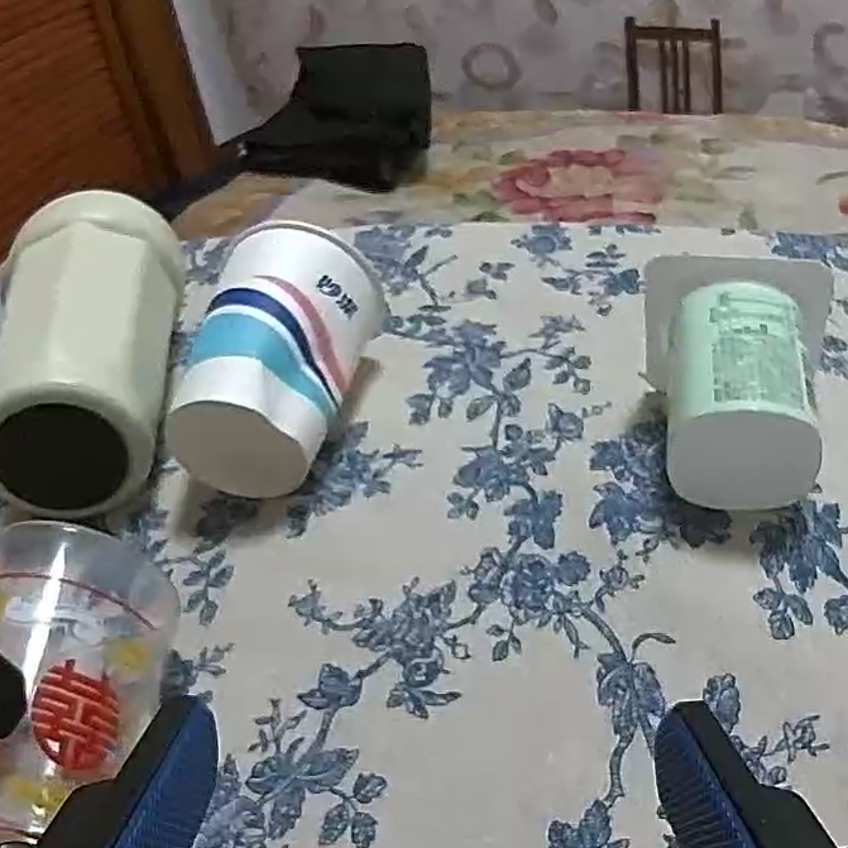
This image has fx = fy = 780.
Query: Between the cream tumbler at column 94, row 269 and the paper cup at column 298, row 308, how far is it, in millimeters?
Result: About 97 mm.
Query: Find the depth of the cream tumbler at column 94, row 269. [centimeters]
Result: It's roughly 28 cm from the lens.
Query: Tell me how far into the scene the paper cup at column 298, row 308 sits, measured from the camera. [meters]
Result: Depth: 0.26 m.
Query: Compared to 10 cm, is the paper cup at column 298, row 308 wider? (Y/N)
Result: N
